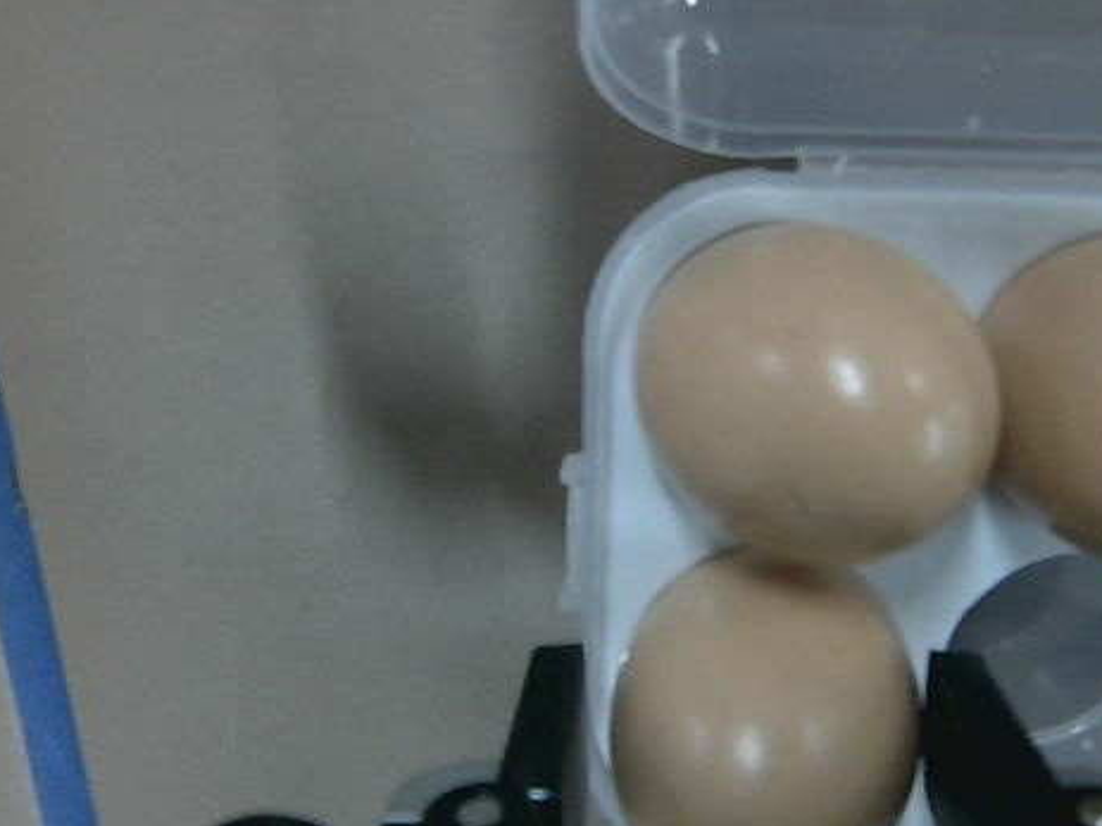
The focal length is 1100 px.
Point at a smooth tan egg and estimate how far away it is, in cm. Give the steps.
Position in the image: (762, 760)
Endpoints: (612, 712), (914, 768)
Span in the image = sqrt((914 - 612)^2 + (768 - 712)^2) = 307 px
Actual span: about 3.9 cm
Distance from the camera = focal length * actual span / span in the image = 1100 * 3.9 / 307 = 14.0 cm
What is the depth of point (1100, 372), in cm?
12.7
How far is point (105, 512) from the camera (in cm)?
18.7
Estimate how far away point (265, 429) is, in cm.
18.5
